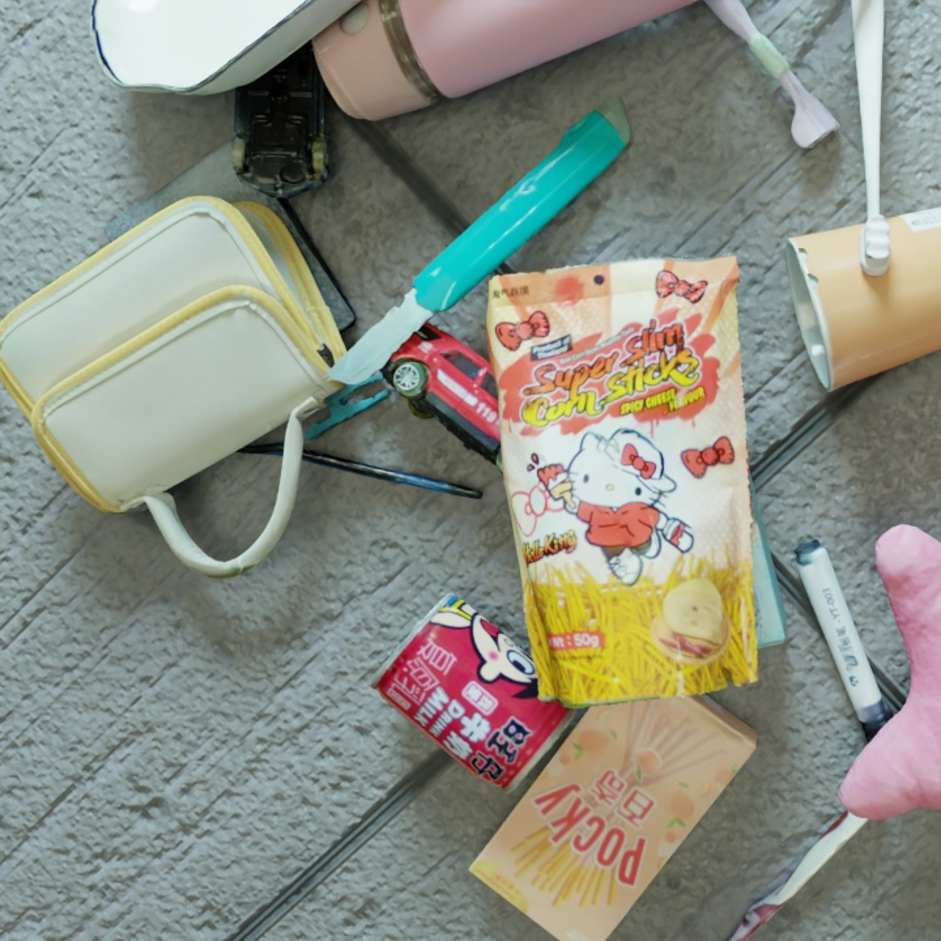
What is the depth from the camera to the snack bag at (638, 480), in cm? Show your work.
Opposite edges: (609, 264), (655, 699)
True span parallel to the image plane ≈ 20.9 cm
Span in the image = √((655 − 609)² + (699 − 264)²) = 437 px
Focal length ≈ 1200 px
Distance = focal length × true span / span in the image = 1200 × 20.9 / 437 = 57.4 cm
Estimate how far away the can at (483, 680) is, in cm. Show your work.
Opposite edges: (408, 637), (542, 752)
True span parallel to the image plane ≈ 9.4 cm
Span in the image = √((542 − 408)² + (752 − 637)²) = 177 px
Distance = focal length × true span / span in the image = 1200 × 9.4 / 177 = 63.7 cm
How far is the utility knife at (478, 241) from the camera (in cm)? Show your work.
Opposite edges: (343, 383), (625, 113)
True span parallel to the image plane ≈ 20.1 cm
Span in the image = √((625 − 343)² + (383 − 113)²) = 390 px
Distance = focal length × true span / span in the image = 1200 × 20.1 / 390 = 61.8 cm
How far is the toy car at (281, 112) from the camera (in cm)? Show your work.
Opposite edges: (282, 61), (290, 197)
True span parallel to the image plane ≈ 7.1 cm
Span in the image = √((290 − 282)² + (197 − 61)²) = 136 px
Distance = focal length × true span / span in the image = 1200 × 7.1 / 136 = 62.6 cm
